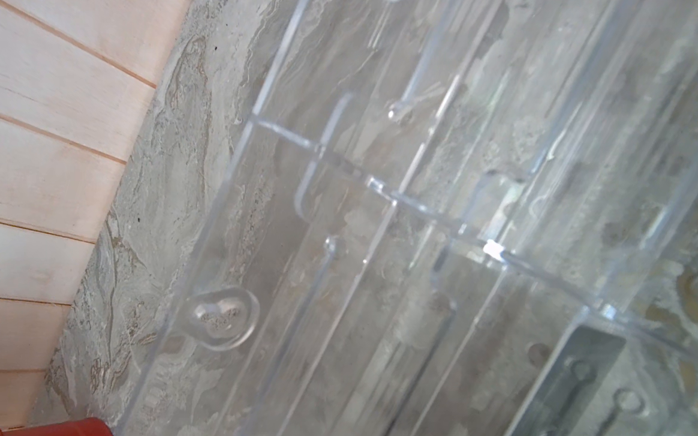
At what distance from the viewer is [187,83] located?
28.0 centimetres

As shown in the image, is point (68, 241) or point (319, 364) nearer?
point (319, 364)

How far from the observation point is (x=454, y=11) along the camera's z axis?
18.2cm

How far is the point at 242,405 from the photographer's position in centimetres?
19.8

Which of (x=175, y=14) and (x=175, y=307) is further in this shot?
(x=175, y=14)

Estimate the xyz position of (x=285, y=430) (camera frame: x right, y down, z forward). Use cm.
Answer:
(-3.1, 9.4, 18.2)

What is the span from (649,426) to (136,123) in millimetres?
377

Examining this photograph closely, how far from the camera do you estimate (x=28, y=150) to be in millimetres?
291

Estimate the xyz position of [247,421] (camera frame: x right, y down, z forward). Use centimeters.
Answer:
(-5.2, 9.7, 19.4)

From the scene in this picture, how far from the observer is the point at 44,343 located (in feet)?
1.138

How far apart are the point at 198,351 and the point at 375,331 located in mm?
114

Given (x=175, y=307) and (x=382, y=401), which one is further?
(x=175, y=307)

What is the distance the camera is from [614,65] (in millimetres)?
148

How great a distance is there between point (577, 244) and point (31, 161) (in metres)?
0.364

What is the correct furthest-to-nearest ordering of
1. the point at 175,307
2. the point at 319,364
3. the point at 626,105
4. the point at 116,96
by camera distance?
the point at 116,96
the point at 175,307
the point at 319,364
the point at 626,105

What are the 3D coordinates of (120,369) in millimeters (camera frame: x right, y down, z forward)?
(-160, 99, 259)

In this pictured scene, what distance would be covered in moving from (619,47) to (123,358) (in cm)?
30.6

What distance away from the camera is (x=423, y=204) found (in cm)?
17.1

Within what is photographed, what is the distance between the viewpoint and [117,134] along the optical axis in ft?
1.097

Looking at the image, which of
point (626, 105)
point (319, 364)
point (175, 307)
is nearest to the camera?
point (626, 105)

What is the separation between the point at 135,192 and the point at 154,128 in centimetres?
4.7

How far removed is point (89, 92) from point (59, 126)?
0.114 feet

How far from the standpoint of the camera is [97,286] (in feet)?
0.969
